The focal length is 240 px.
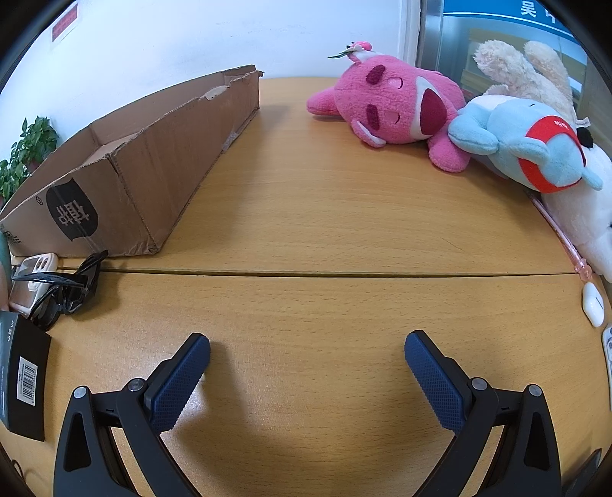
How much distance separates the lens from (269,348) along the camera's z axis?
0.111 m

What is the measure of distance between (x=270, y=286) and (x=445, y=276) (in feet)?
0.364

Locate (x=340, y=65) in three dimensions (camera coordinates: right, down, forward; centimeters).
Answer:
(11.5, -66.3, 56.3)

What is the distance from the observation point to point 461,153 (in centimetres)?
19.5

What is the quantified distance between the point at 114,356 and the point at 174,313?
54mm

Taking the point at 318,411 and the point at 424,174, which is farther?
the point at 424,174

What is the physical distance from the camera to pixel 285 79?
56.4 centimetres

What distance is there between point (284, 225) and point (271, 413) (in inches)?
4.64

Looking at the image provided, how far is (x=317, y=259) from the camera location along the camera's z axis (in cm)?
14.2

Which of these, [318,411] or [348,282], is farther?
[348,282]

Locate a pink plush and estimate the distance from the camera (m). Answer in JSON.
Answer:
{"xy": [394, 103], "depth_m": 0.180}

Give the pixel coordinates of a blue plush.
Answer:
(531,146)

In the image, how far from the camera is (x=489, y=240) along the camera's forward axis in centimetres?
15.1

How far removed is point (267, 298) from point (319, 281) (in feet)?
0.100

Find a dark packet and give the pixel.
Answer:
(22, 372)

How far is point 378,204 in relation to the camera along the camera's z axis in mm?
173

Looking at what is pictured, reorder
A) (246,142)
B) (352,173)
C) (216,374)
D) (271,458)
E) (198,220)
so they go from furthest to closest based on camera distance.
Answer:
(246,142), (352,173), (198,220), (216,374), (271,458)

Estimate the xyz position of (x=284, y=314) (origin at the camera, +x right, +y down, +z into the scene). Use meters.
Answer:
(-0.012, 0.026, 0.121)

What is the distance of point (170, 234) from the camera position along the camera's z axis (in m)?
0.158

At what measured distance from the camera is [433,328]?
113 mm
